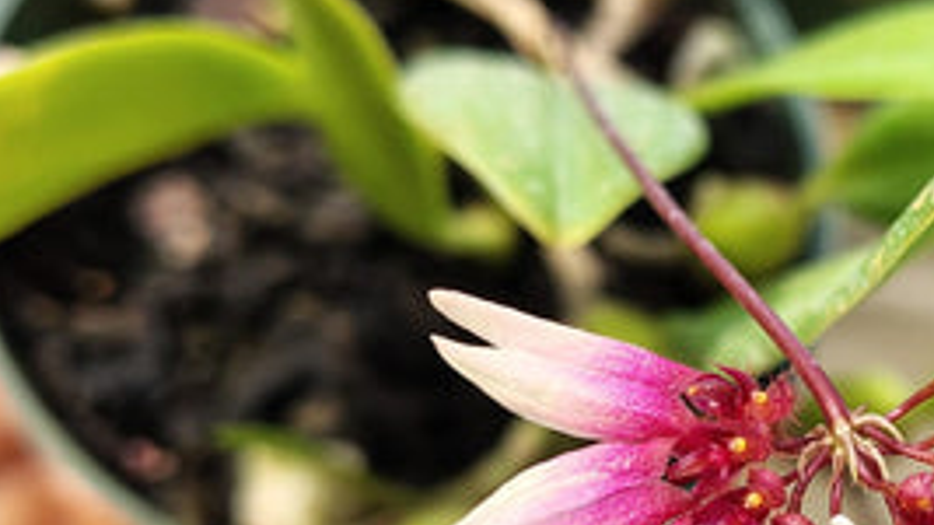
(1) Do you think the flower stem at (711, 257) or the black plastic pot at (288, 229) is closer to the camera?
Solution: It's the flower stem.
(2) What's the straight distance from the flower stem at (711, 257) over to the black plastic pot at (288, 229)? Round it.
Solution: They're about 13 cm apart.
